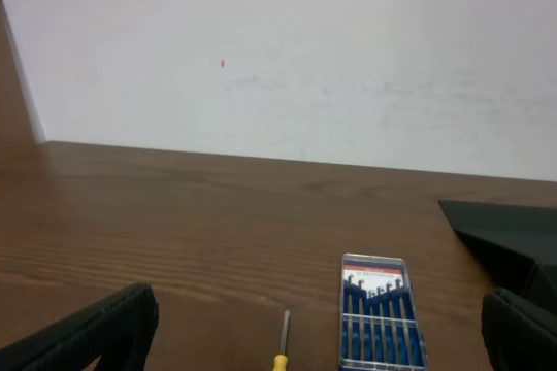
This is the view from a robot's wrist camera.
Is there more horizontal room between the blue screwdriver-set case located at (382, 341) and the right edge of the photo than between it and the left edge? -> No
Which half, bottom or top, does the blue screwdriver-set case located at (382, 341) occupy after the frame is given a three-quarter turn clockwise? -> Top
